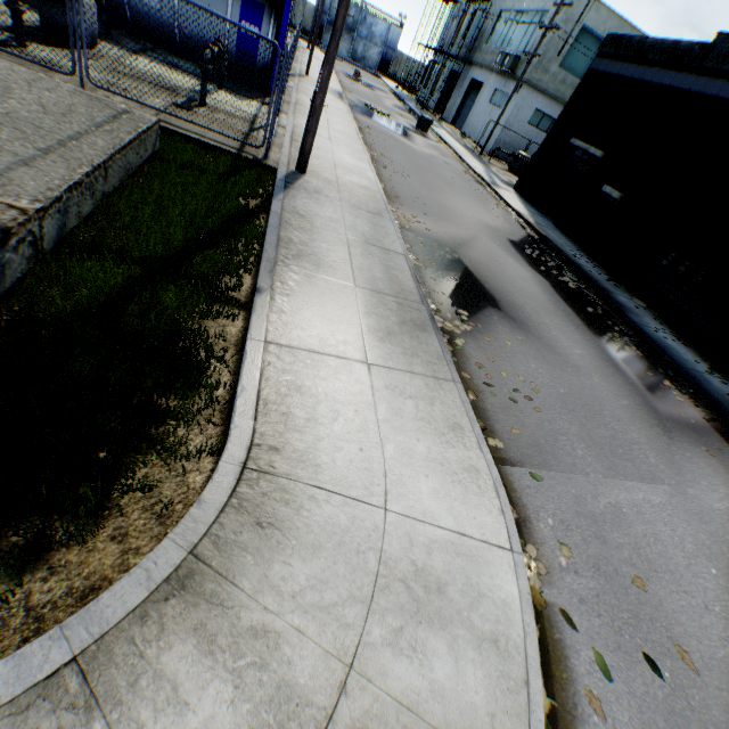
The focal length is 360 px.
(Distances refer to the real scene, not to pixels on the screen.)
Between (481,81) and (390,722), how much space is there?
41744 millimetres

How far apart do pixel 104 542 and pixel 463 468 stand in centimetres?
329

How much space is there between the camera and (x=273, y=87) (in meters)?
7.91

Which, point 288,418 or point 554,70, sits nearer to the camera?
point 288,418

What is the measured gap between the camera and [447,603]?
295 cm

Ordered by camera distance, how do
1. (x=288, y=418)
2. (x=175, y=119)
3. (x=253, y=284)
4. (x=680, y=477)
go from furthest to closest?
(x=175, y=119) > (x=680, y=477) > (x=253, y=284) > (x=288, y=418)

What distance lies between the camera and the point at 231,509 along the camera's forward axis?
112 inches

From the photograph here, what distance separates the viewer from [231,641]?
2283mm

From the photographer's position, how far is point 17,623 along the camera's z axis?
6.97 feet

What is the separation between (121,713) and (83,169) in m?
5.49

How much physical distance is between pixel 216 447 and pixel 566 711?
140 inches

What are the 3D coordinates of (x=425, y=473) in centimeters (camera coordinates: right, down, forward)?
(64, 114, 382)

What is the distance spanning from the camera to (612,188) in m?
15.1

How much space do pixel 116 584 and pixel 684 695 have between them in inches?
194

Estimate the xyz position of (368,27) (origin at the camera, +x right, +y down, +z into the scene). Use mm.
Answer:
(533, -44989, 48719)

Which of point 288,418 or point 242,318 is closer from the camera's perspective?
point 288,418

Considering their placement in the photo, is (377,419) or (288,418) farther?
(377,419)

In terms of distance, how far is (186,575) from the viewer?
7.98ft

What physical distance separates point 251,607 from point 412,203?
11772 mm

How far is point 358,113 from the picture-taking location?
20.8 m

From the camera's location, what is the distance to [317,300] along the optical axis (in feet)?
17.6

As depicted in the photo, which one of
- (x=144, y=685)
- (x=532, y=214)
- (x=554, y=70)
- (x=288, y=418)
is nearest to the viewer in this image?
(x=144, y=685)

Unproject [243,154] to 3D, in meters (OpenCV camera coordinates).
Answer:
(-2.83, -4.90, 8.49)
